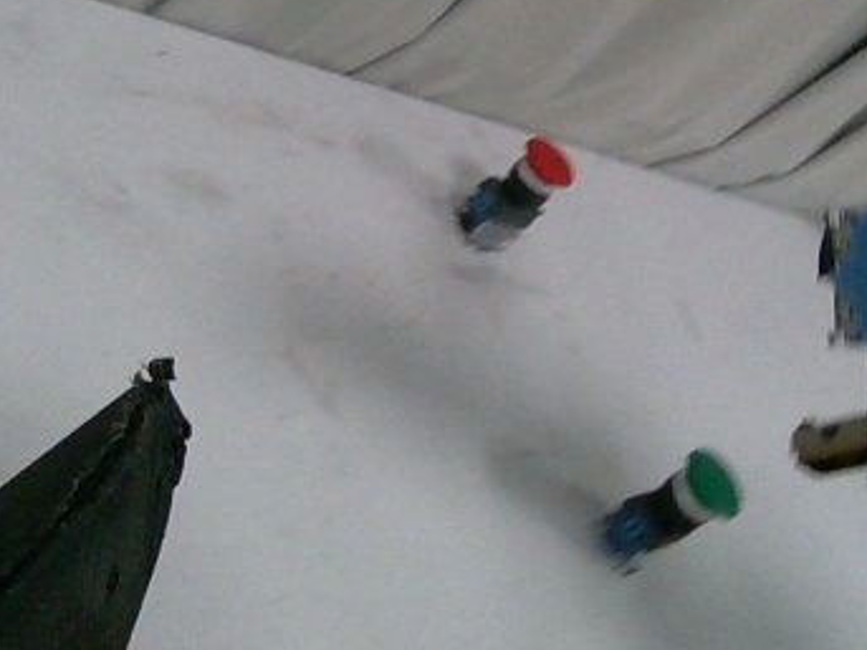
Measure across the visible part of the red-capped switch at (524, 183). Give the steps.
Actual size ~ 8.3 cm
Endpoints: (466, 242), (559, 149)
Size in the image = sqrt((559 - 466)**2 + (242 - 149)**2) = 132 px
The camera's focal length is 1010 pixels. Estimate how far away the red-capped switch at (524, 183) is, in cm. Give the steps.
Depth = focal length * actual size / size in the image = 1010 * 8.3 / 132 = 63.5 cm
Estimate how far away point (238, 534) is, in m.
0.40
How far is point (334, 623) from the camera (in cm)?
40.5
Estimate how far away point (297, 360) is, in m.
0.48
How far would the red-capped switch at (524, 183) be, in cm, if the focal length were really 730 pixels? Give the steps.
Depth = focal length * actual size / size in the image = 730 * 8.3 / 132 = 45.9 cm
